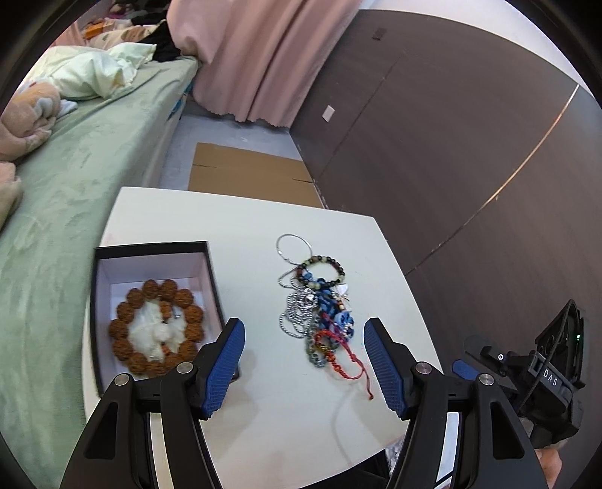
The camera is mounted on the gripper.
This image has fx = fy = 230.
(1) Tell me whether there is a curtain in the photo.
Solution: Yes, a pink curtain hangs at the back of the room.
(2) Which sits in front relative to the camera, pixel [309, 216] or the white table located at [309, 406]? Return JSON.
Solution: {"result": "white table located at [309, 406]"}
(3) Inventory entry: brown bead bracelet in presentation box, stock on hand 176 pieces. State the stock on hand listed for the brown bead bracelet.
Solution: 176 pieces
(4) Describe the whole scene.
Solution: A white table stands beside a bed with a green cover, holding an open dark-edged box with a ring of brown beads and a pile of chains and beaded bracelets. Black gripper fingers with blue pads reach in from the bottom, and another black device is at the right. Behind the table are a pink curtain, a flat piece of brown cardboard on the floor and a dark panelled wall.
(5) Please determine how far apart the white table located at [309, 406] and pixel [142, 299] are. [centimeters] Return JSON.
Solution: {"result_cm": 18.4}
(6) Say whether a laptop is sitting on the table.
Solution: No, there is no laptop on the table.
